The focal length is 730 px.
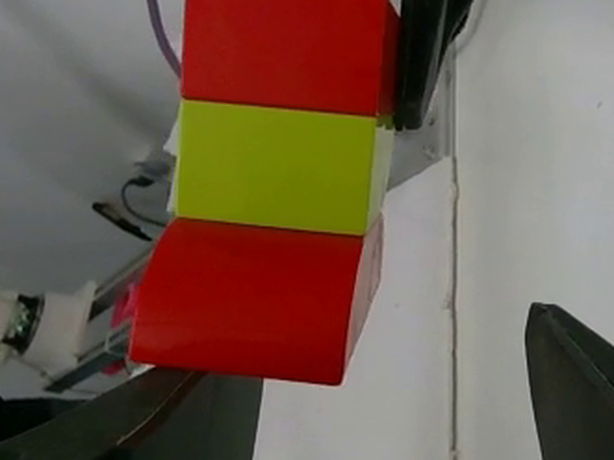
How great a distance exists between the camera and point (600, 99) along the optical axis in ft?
1.475

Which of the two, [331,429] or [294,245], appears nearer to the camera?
[294,245]

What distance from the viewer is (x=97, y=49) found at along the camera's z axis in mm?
1255

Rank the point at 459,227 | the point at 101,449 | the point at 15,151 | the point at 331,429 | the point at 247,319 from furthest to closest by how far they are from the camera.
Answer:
the point at 15,151
the point at 331,429
the point at 459,227
the point at 247,319
the point at 101,449

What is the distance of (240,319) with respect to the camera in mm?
109

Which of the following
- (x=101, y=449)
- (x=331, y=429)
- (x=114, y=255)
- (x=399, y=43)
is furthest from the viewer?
(x=114, y=255)

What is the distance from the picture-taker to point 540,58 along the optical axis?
514mm

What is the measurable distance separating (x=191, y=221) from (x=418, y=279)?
1.431 ft

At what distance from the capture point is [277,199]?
0.390 feet

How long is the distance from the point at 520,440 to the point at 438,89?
1.008 feet

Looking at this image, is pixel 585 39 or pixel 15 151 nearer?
pixel 585 39

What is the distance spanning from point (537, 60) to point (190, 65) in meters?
0.452

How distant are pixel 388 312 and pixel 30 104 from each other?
1.036m

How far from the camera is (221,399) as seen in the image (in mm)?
117

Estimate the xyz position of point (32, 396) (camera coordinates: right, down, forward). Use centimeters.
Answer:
(-45.1, 27.6, 128.3)

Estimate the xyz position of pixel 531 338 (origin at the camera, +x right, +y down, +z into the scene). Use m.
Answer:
(0.045, 0.022, 0.141)

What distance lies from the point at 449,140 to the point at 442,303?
143 mm

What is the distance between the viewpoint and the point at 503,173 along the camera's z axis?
507mm

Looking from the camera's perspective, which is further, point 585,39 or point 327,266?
point 585,39

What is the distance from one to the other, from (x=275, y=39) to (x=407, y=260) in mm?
458

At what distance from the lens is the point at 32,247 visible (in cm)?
179.7

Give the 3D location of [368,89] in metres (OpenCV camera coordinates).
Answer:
(0.010, -0.022, 0.114)

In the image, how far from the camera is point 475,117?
0.558 metres
